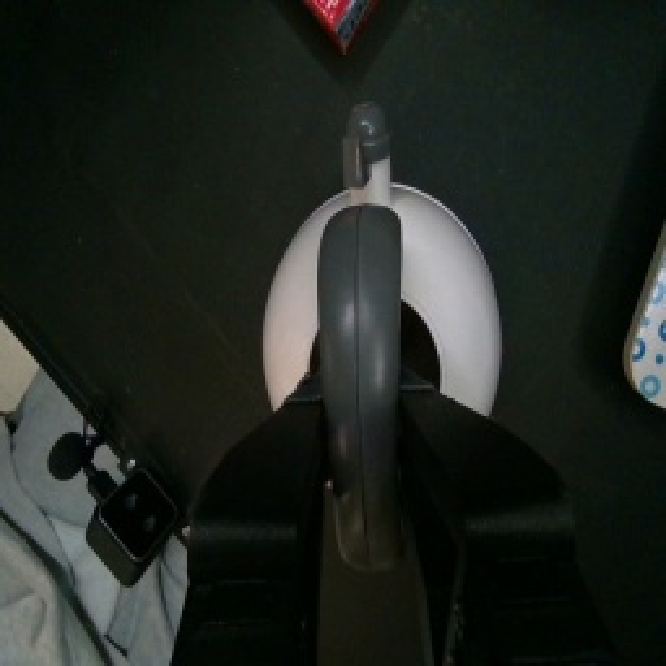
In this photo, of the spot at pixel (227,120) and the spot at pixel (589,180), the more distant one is the spot at pixel (227,120).
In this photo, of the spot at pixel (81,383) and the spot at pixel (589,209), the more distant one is the spot at pixel (81,383).
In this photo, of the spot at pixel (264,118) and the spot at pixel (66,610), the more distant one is the spot at pixel (66,610).
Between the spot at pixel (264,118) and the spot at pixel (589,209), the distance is 20.3cm.
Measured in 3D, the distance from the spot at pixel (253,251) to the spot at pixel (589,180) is 20.8cm.
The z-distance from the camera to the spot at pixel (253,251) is 27.8cm.
